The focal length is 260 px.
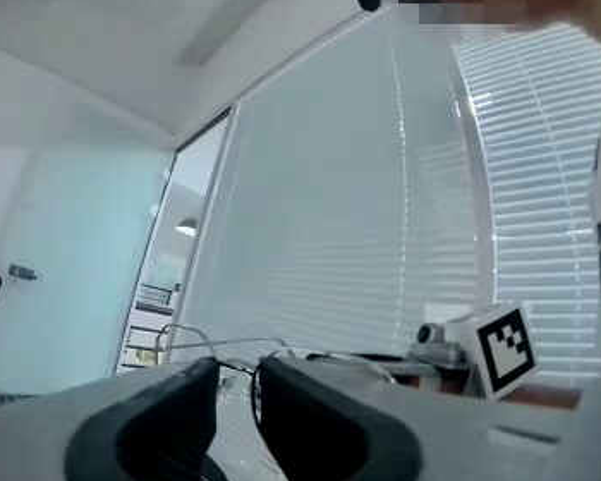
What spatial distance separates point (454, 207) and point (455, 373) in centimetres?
42.6

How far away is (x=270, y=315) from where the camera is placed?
0.743 meters

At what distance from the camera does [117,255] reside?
1.621 metres

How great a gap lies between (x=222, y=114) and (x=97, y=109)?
1154 millimetres

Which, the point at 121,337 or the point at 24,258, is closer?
the point at 24,258

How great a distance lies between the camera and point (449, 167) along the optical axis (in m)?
0.552

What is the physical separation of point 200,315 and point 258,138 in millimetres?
811

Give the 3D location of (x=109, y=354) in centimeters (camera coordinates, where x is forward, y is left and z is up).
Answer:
(149.6, 138.0, -88.0)

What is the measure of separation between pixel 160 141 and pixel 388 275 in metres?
2.176

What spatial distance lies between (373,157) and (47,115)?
227.0 centimetres

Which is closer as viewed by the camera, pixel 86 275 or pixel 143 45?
pixel 86 275

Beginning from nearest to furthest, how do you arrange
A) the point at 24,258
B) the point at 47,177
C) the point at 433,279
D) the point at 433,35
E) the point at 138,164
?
the point at 433,279 < the point at 433,35 < the point at 24,258 < the point at 47,177 < the point at 138,164

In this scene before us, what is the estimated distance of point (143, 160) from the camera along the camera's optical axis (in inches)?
71.73

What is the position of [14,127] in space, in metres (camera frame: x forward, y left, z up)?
(1.072, 2.015, 0.846)

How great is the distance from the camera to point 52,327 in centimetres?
122.3

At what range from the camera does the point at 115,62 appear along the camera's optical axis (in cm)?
169.6

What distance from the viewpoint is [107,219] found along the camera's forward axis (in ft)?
5.192

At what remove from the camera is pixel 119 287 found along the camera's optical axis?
1610 millimetres

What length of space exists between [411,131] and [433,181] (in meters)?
0.161

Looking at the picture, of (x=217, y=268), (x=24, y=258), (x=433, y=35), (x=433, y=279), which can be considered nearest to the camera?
(x=433, y=279)

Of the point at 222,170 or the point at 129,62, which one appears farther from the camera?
the point at 129,62

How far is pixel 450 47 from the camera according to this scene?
61.0 cm

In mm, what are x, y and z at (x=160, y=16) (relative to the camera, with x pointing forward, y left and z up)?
(1714, 1188, 2128)
